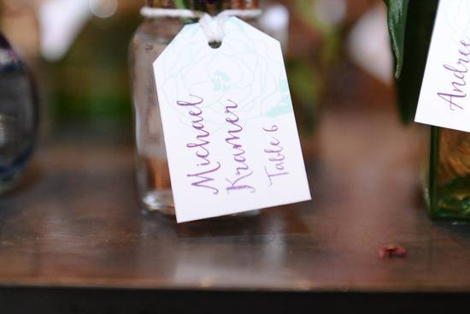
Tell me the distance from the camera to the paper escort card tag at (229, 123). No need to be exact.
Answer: 406 mm
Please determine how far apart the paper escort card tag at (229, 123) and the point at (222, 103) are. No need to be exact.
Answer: 7 mm
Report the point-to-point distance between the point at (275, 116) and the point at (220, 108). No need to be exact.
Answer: 19 mm
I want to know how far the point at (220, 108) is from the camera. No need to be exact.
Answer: 407 mm
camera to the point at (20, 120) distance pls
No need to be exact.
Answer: 451 mm
